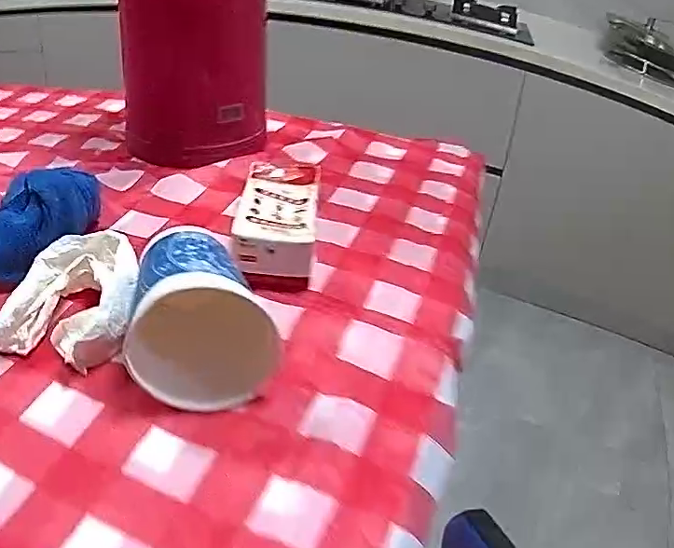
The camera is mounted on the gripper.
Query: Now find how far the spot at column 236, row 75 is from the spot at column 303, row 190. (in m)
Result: It's about 0.13 m.
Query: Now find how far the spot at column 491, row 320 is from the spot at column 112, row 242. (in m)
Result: It's about 1.60 m.
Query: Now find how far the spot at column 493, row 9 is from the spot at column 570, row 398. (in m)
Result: It's about 1.19 m.
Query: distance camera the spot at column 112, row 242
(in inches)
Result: Maybe 13 in.
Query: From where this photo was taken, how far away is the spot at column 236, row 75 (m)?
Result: Approximately 0.45 m.
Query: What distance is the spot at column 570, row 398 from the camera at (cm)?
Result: That's 155 cm.
